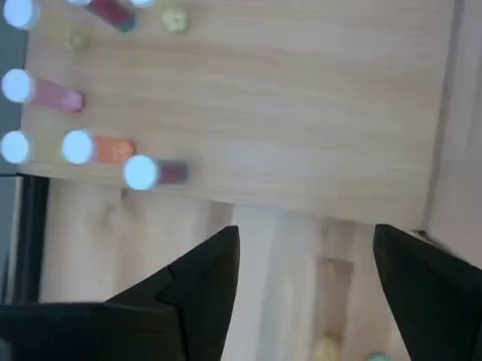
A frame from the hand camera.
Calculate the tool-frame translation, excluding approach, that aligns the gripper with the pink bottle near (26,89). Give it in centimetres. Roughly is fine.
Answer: left: 21 centimetres; up: 4 centimetres
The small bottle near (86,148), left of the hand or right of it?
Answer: left
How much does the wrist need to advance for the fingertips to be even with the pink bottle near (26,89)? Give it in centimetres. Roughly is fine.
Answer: 17 centimetres
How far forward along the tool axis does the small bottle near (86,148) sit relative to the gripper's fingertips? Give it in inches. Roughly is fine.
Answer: 6 inches
